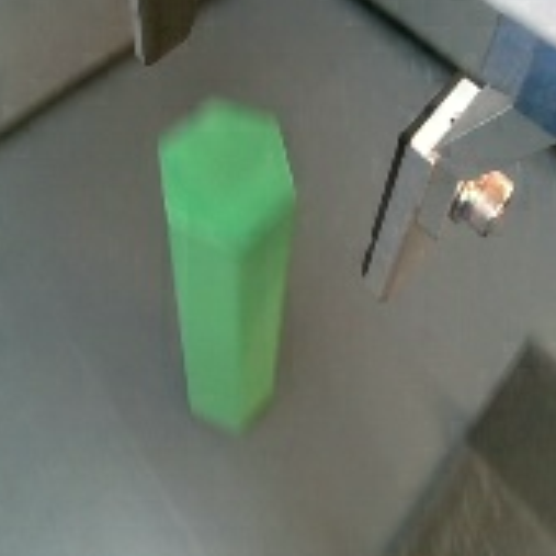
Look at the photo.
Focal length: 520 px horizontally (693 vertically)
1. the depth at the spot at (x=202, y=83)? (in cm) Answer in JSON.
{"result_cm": 30.7}
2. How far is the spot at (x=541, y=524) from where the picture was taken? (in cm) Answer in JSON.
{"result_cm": 20.6}
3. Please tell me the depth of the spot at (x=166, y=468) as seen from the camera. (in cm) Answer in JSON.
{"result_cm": 21.0}
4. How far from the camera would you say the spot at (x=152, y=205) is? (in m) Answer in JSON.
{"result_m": 0.265}
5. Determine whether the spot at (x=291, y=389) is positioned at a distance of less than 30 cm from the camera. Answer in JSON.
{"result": true}
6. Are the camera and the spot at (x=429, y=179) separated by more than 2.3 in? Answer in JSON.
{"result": true}
